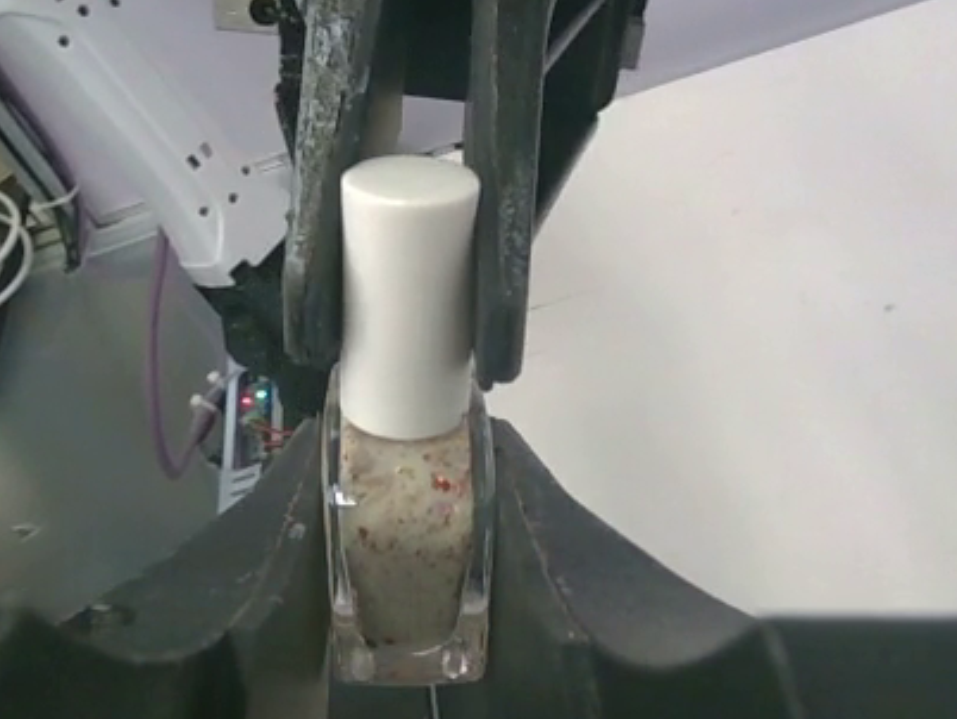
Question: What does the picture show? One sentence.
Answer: Dark robot grippers hold a small glass nail polish bottle with a white cap, with a white surface and robot parts in the background.

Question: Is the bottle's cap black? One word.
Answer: White

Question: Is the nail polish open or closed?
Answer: Closed, with its cap on

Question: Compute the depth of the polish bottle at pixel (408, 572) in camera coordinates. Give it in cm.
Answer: Maybe 11.1 centimeters.

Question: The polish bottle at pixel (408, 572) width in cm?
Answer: About 2.0 centimeters, judging by the image.

